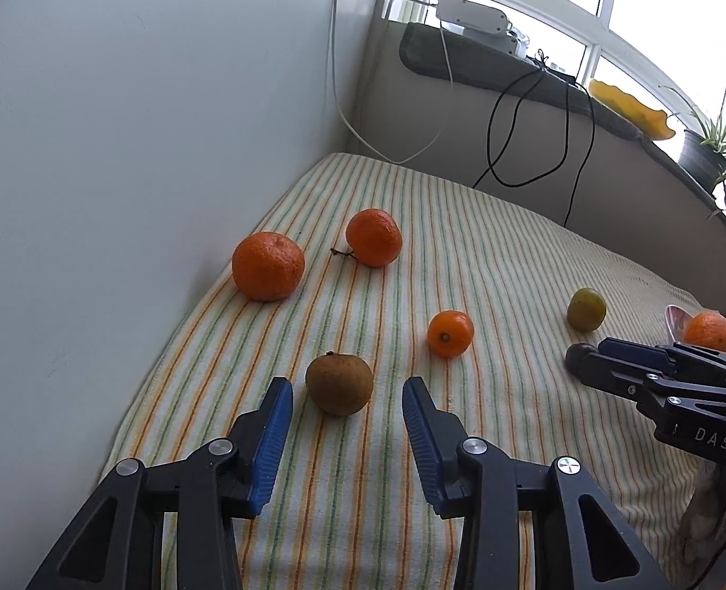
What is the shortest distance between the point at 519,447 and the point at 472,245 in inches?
6.75

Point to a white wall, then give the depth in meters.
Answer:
(91, 163), 0.063 meters

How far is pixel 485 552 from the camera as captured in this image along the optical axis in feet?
0.141

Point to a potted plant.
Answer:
(711,153)

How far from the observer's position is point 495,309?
0.201m

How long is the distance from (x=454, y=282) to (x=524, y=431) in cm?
11.1

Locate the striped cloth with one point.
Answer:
[486,279]

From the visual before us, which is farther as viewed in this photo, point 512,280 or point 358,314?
point 512,280

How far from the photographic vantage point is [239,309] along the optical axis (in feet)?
0.522

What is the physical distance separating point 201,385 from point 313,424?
5.2 centimetres

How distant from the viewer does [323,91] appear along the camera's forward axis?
0.266 m

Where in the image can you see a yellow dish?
(626, 106)

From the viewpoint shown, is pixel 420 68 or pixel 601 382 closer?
pixel 601 382

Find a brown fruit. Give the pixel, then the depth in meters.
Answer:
(339, 383), 0.119 meters

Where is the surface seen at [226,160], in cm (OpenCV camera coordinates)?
(-7.0, -7.1, 14.8)

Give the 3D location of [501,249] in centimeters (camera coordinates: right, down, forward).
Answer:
(12.2, -4.0, 26.4)

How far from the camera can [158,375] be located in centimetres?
11.9

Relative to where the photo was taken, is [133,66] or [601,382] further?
[601,382]

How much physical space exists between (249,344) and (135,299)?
59 millimetres

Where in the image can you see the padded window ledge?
[509,74]

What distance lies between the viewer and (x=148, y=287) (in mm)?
112

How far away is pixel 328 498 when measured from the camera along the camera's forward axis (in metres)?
0.099

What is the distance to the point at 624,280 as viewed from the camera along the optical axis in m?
0.301
